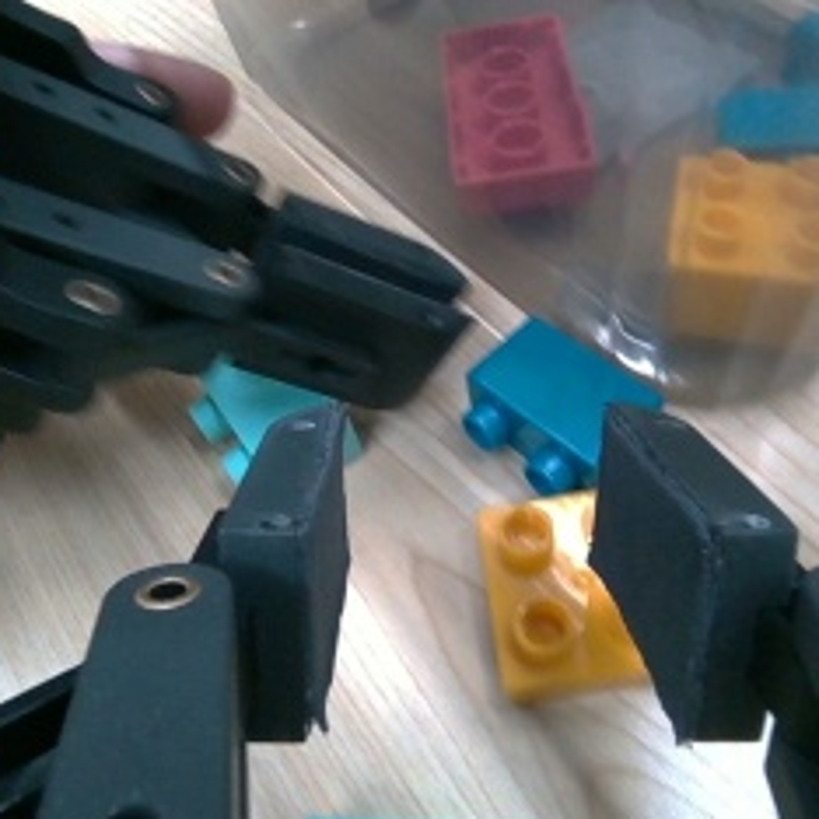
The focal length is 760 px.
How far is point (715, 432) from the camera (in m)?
0.145
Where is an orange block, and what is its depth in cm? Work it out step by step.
Location: (565, 645)
Endpoints: (541, 502), (576, 692)
Size in pixels = √((576 - 541)² + (692 - 502)²) = 193 px
True size ≈ 3.0 cm
Distance from the camera = focal length × true size / size in pixels = 760 × 3.0 / 193 = 11.8 cm
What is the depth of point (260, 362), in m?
0.134
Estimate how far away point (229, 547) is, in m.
0.070
